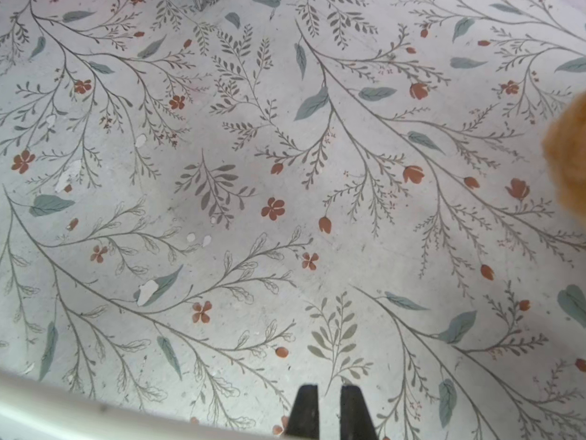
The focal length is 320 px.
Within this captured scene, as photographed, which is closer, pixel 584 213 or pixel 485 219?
pixel 584 213

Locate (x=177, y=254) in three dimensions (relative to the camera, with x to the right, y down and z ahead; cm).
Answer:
(-8.0, 2.3, 23.3)

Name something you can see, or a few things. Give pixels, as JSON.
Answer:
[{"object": "cord", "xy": [102, 419]}]

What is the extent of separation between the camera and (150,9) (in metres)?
0.336

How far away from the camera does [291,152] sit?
0.251 meters

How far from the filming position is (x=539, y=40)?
258 mm

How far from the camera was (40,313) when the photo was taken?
231mm

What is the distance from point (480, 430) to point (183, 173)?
0.255m

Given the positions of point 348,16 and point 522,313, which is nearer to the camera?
point 522,313

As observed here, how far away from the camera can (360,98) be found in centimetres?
26.2

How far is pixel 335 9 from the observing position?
30.4 centimetres

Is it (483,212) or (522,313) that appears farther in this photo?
(483,212)

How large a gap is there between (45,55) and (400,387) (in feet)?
1.329

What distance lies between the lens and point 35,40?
1.111 ft

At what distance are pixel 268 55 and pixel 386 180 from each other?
157 mm

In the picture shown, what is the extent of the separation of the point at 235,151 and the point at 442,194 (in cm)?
16.2

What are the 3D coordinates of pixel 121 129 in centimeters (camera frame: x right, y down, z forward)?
(-14.0, -7.0, 28.3)

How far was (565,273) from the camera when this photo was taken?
187 mm
